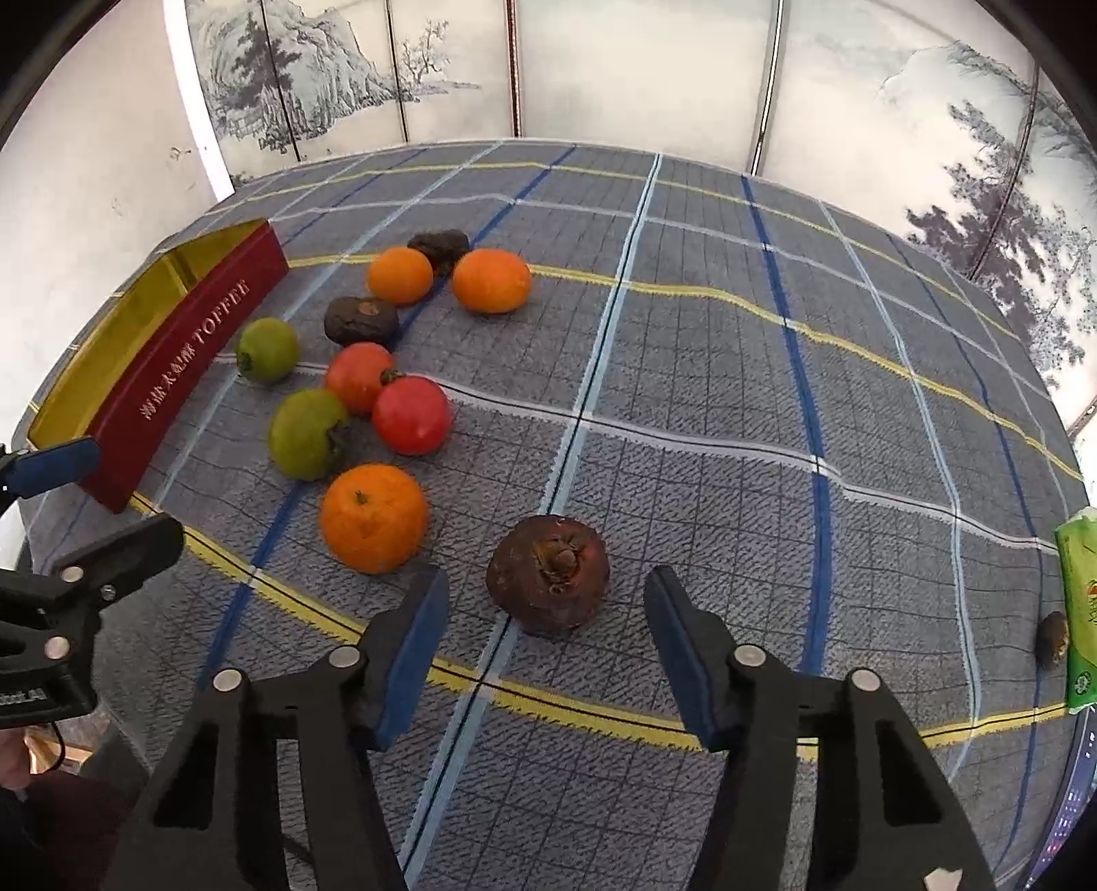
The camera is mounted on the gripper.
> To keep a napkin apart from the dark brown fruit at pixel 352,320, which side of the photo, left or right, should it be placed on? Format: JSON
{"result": "right"}
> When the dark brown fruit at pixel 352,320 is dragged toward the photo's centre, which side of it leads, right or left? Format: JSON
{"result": "right"}
